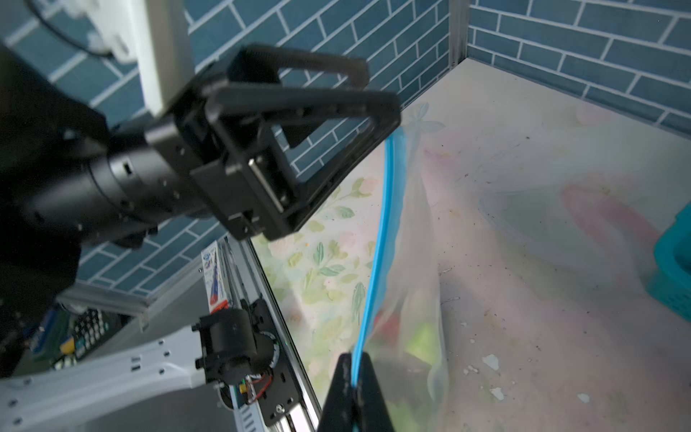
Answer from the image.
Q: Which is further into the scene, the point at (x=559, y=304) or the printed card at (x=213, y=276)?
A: the printed card at (x=213, y=276)
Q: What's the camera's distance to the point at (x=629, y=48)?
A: 40.4 cm
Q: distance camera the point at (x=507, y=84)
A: 55.2 cm
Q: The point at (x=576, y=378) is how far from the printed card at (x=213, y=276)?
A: 65.3 cm
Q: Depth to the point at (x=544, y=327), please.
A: 33.9 cm
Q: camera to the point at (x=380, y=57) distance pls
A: 55.9 cm
